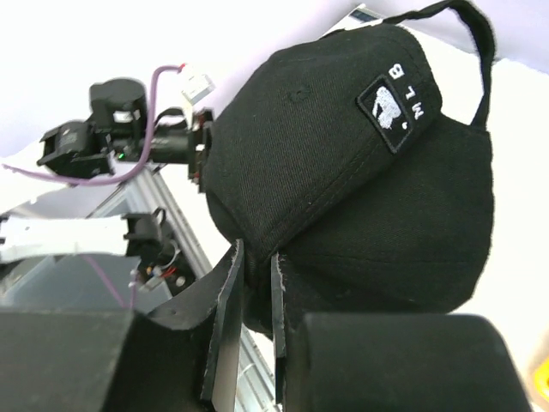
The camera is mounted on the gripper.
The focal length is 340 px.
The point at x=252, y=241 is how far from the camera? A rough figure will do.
137 mm

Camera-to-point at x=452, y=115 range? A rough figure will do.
654 mm

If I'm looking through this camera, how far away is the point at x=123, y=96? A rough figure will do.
430 mm

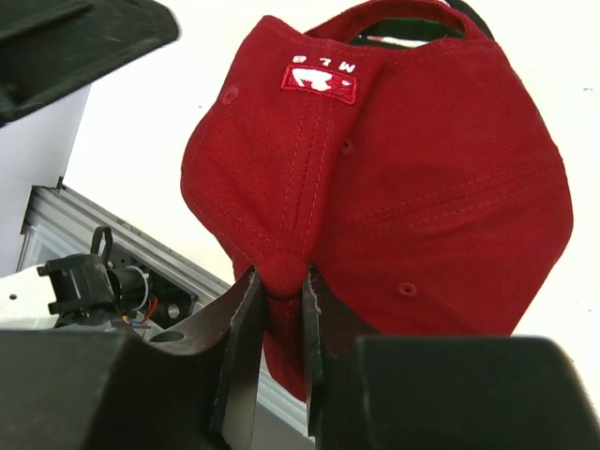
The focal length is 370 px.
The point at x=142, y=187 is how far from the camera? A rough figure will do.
572 mm

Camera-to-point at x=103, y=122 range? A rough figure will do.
619 mm

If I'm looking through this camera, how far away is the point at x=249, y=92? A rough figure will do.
153 mm

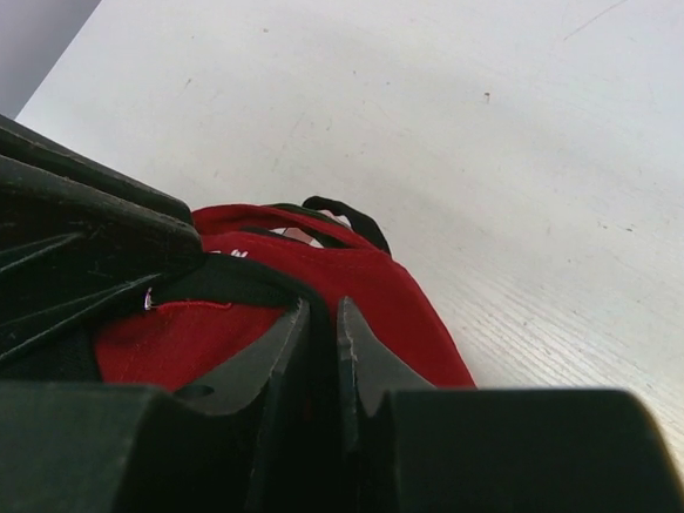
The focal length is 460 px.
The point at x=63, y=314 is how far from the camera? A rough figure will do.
127 mm

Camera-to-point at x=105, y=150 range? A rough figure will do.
512 mm

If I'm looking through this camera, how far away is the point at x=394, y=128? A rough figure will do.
399 mm

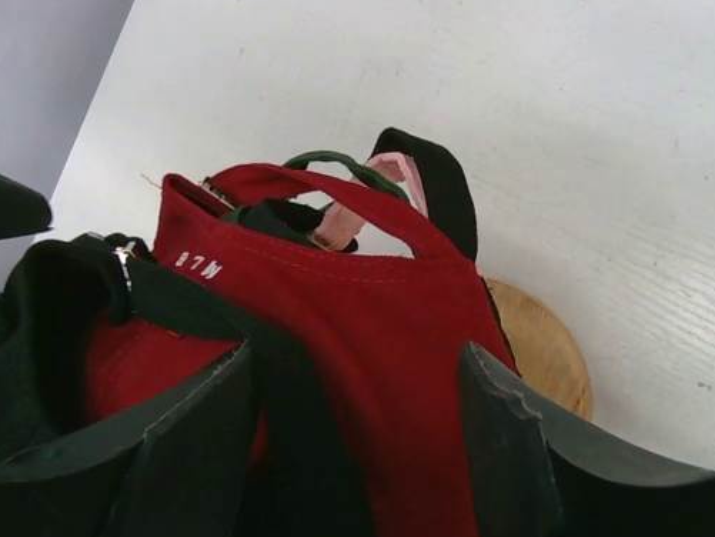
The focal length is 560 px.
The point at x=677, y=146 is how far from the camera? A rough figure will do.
319 mm

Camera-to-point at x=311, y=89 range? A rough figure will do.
488 mm

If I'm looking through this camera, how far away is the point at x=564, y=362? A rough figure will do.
329 mm

